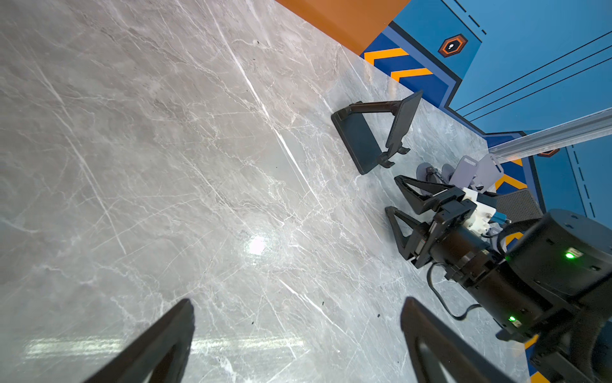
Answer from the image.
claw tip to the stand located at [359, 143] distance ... 12.9 inches
